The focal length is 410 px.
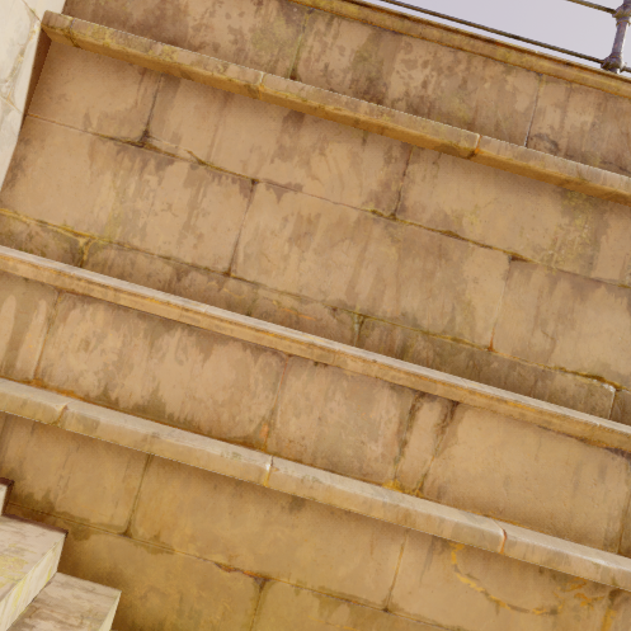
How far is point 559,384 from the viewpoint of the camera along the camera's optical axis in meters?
2.62

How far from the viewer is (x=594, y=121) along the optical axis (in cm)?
264

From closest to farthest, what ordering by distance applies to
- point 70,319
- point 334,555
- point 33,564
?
point 33,564, point 70,319, point 334,555

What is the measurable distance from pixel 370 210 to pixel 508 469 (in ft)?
5.41

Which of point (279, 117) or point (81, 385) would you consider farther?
point (279, 117)

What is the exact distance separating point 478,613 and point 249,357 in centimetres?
183

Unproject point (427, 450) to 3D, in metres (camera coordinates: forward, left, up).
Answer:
(2.33, -0.60, -0.72)

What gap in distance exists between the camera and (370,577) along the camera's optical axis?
2.30 meters

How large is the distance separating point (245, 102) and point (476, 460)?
97.6 inches

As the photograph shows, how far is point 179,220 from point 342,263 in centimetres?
102

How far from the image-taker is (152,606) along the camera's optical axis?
218 centimetres

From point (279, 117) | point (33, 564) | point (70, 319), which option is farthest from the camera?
point (279, 117)

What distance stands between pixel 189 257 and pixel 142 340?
568 millimetres

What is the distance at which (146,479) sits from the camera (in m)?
2.17

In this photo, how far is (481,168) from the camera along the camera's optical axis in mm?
2569

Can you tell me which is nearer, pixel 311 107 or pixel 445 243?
pixel 311 107

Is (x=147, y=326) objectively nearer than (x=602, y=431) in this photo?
Yes

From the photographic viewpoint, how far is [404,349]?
8.27 feet

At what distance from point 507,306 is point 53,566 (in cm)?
289

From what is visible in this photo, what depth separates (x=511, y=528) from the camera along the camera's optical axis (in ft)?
7.59

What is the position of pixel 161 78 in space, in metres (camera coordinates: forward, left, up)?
(2.35, 0.96, 1.48)

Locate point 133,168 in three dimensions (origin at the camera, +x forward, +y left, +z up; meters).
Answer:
(2.34, 1.11, 0.90)

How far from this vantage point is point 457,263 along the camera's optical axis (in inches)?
101
